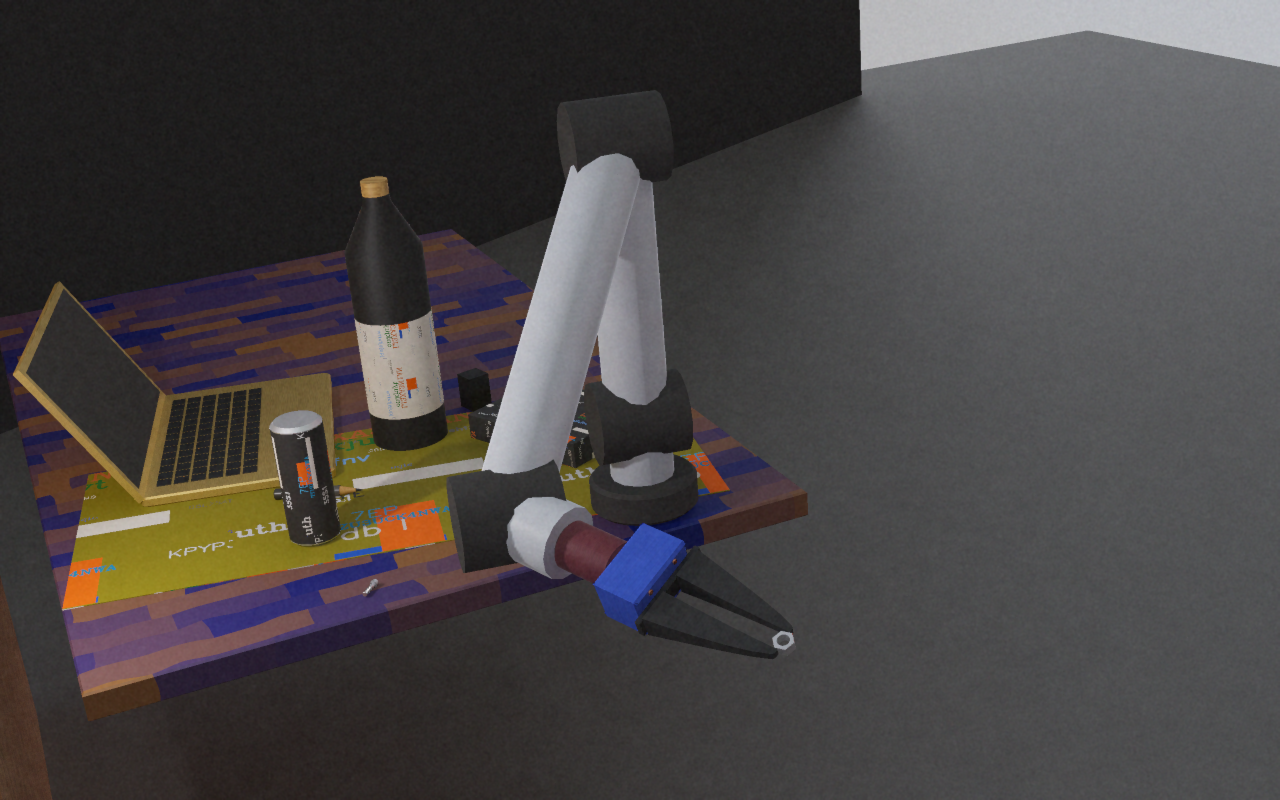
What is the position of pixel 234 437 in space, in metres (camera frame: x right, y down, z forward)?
(-0.481, 0.045, 1.891)

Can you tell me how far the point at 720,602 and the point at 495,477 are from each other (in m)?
0.231

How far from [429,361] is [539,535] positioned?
541 mm

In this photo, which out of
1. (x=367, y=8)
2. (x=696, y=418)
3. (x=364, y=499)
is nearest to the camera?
(x=364, y=499)

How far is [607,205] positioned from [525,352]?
0.162m

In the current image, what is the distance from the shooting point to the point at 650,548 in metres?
1.304

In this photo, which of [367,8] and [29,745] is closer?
[29,745]

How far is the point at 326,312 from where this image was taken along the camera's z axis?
91.96 inches

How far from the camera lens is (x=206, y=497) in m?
1.768

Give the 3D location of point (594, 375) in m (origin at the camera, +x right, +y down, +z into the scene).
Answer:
(-0.058, -0.031, 2.022)

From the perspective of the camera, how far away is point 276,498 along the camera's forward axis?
174.6 cm

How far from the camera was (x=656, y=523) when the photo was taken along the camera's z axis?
63.96 inches

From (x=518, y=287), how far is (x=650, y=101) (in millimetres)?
900

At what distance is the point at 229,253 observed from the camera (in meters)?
4.268

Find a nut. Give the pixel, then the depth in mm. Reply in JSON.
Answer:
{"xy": [784, 637], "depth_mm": 1241}

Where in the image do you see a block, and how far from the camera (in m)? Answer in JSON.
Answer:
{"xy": [474, 389], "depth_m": 1.932}

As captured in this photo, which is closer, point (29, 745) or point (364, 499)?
point (364, 499)

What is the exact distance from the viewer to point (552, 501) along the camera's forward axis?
4.446ft

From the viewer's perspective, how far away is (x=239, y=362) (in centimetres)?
216.8
